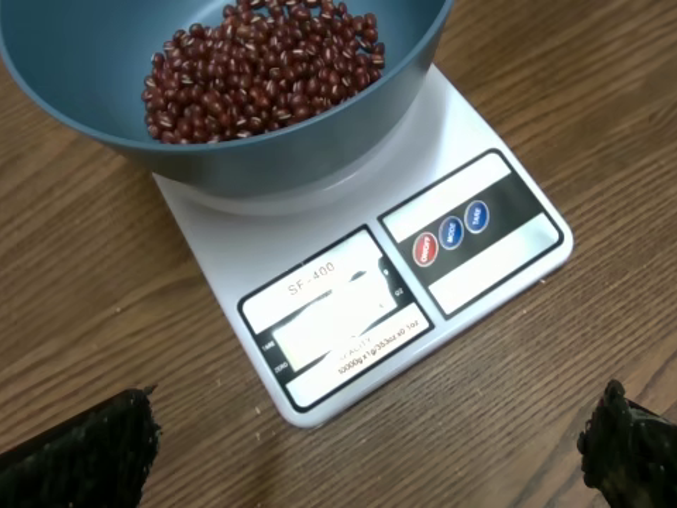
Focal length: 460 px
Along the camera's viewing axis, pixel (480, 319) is 20.0 cm out.
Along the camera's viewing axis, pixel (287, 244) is 21.1 cm out.
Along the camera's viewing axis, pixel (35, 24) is 18.2 cm out.
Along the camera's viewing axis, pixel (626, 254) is 20.8 cm out.
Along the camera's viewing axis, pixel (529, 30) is 26.5 cm out.
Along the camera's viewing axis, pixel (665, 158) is 22.3 cm out.
